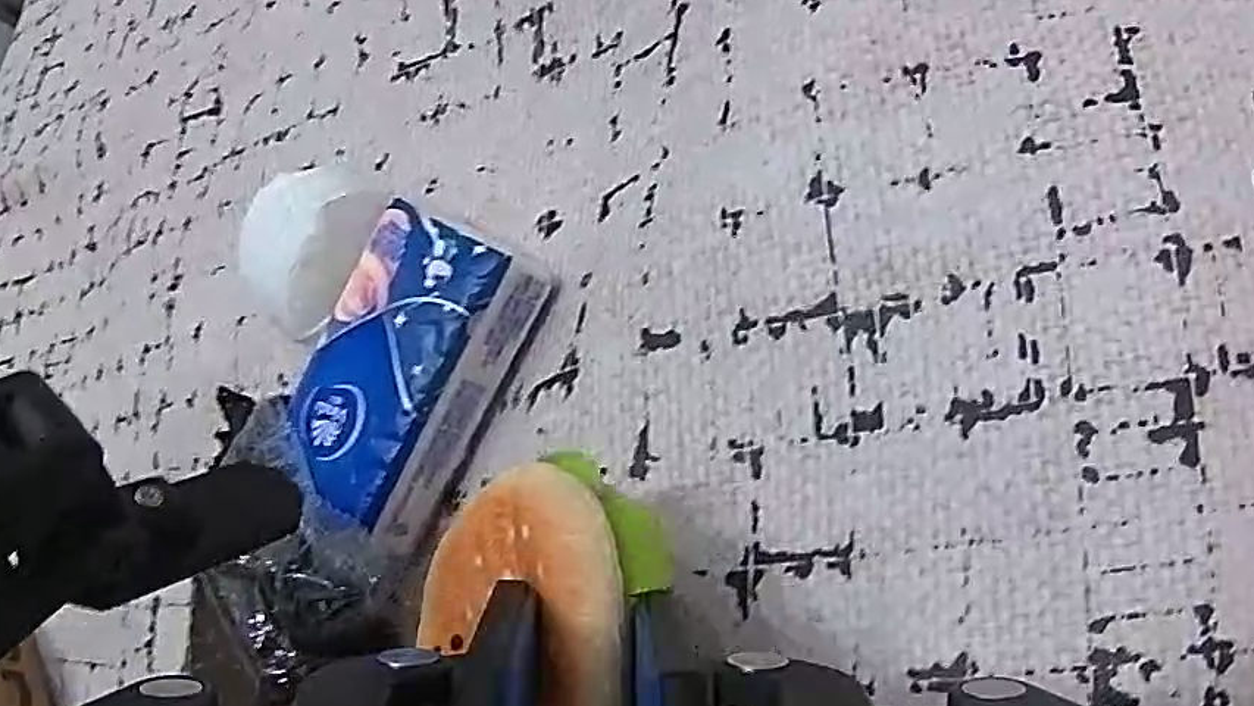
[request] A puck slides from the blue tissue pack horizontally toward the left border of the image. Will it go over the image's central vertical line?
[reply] no
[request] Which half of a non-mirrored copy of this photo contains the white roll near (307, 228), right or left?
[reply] left
